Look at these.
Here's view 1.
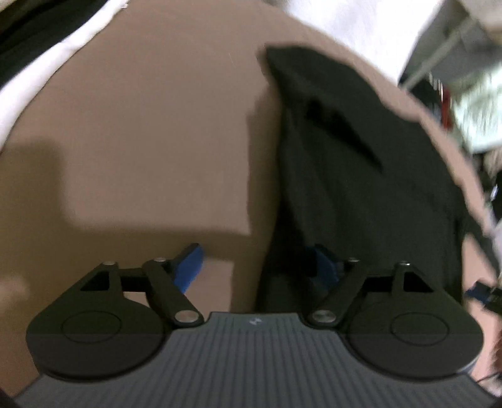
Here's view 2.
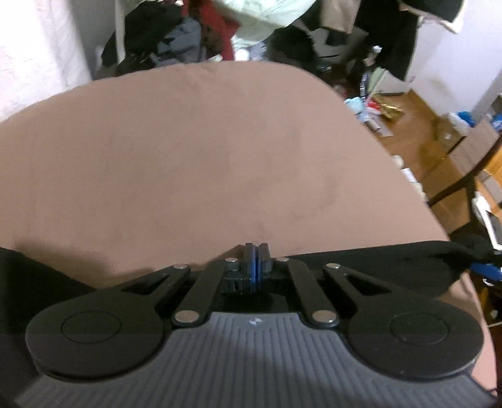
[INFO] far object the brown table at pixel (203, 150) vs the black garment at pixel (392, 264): brown table
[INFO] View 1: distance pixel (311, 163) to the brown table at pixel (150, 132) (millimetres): 136
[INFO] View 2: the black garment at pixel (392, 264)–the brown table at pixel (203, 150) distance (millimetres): 195
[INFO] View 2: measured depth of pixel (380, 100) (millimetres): 1613
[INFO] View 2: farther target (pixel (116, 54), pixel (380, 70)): pixel (380, 70)
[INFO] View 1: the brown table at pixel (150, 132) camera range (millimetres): 157
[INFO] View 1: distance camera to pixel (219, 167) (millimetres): 168
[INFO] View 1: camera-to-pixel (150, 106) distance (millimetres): 165
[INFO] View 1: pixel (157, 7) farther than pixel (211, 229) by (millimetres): 76
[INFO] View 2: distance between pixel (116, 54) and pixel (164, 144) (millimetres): 525
